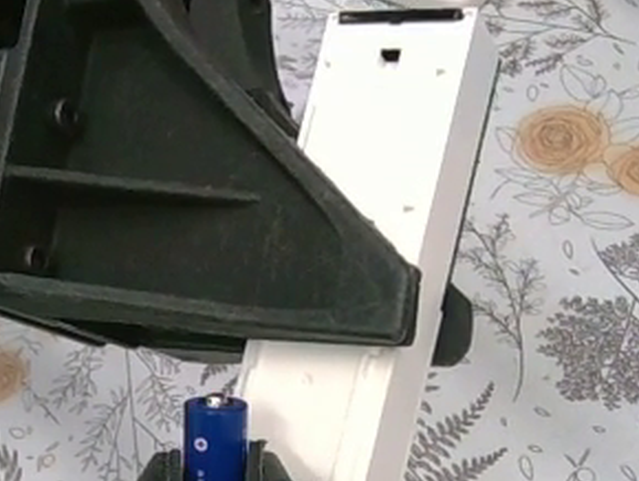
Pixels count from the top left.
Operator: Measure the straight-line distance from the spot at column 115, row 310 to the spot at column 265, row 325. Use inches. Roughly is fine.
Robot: 1 in
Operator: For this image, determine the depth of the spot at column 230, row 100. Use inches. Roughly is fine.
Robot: 6 in
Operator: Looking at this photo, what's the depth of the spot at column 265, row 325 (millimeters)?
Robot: 147 mm
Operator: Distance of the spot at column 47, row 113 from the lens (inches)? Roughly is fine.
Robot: 7 in
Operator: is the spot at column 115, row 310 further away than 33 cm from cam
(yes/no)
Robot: No
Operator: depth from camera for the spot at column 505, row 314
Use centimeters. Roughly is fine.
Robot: 37 cm
